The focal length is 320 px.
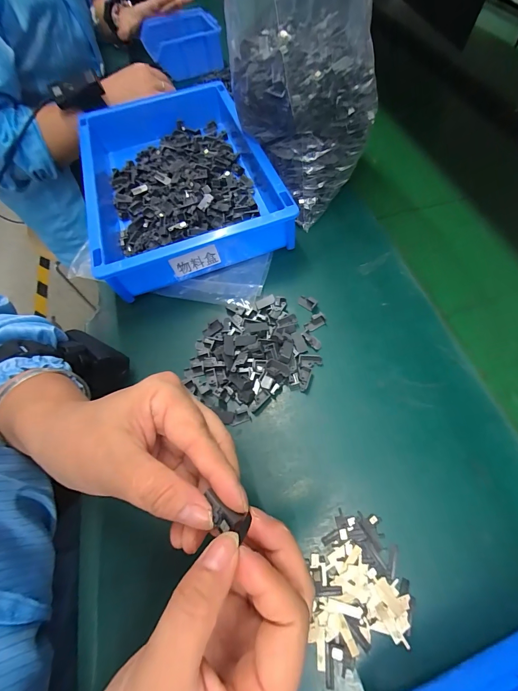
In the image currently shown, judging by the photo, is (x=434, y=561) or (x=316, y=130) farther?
(x=316, y=130)

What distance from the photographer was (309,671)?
0.754 feet

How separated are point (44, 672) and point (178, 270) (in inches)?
11.83

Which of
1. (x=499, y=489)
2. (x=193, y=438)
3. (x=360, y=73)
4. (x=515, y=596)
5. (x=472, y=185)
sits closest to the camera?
(x=193, y=438)

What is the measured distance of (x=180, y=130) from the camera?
0.467 m

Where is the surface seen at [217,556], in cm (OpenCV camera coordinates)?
(-1.7, 9.0, 15.2)

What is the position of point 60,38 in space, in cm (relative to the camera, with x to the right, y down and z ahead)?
(-32.4, -50.9, 50.0)

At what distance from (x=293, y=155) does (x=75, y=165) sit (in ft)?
1.491

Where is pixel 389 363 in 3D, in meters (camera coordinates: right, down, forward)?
(0.127, 0.015, 0.303)

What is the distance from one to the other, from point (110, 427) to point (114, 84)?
576 millimetres

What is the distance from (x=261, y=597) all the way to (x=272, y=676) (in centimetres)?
2.3

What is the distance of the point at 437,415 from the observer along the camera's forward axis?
0.277 metres

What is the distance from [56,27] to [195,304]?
0.544 meters

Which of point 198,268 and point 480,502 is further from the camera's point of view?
point 198,268

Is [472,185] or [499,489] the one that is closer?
[499,489]

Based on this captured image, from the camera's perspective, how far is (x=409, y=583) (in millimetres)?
240

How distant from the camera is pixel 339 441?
28.2 cm

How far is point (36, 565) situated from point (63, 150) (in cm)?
61.7

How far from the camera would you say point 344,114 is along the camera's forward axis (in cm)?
31.2

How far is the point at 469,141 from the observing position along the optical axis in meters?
0.638

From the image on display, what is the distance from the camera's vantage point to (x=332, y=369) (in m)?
0.309

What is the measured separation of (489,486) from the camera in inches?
9.90

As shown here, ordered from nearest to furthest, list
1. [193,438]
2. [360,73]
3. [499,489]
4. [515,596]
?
[193,438]
[515,596]
[499,489]
[360,73]
